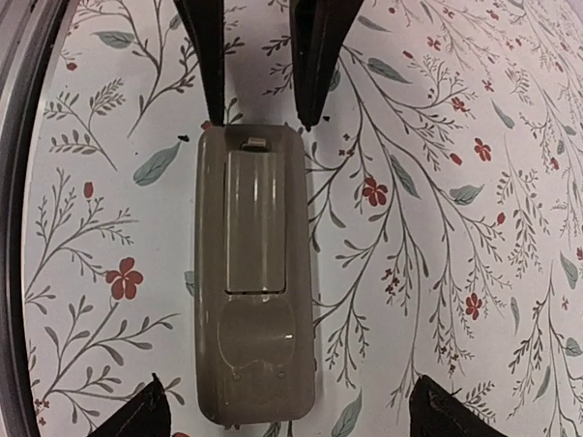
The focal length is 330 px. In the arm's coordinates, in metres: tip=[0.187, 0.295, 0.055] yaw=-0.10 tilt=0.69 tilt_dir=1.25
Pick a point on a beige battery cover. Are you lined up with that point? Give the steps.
Beige battery cover: at (254, 321)
Going straight down, the gripper lands at: (277, 381)
Gap right in the image ≈ -0.008 m
Gap up in the image ≈ 0.023 m
Image right, in the arm's axes = (cos(yaw), sin(yaw)) = (cos(-0.10), sin(-0.10)) = (0.995, -0.100)
Image up, in the arm's axes = (-sin(yaw), cos(yaw)) = (0.100, 0.995)
Move = gap right * image right + gap up * image up = -0.008 * (0.995, -0.100) + 0.023 * (0.100, 0.995) = (-0.006, 0.024) m
Goal = tip + move = (0.187, 0.295) + (-0.006, 0.024) = (0.181, 0.319) m
Distance to move = sqrt((-0.006)^2 + 0.024^2) = 0.025 m
Lined up (within 0.02 m)? 0.025 >= 0.02, so no
